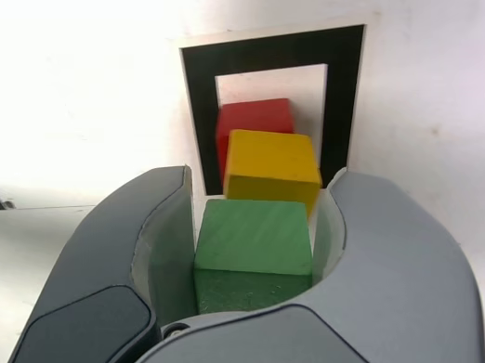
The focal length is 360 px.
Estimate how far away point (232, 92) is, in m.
0.213
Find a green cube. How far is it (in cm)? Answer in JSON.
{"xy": [254, 244], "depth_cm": 12.4}
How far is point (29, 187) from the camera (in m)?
0.281
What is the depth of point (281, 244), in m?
0.123
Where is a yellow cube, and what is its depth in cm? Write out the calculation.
Pixel: (270, 165)
Endpoints: (227, 165), (320, 177)
Size in pixels = sqrt((320 - 227)^2 + (177 - 165)^2) = 94 px
Actual size ≈ 4.0 cm
Depth = focal length * actual size / size in pixels = 360 * 4.0 / 94 = 15.3 cm
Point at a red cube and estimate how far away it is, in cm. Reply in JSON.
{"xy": [270, 114], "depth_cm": 20.0}
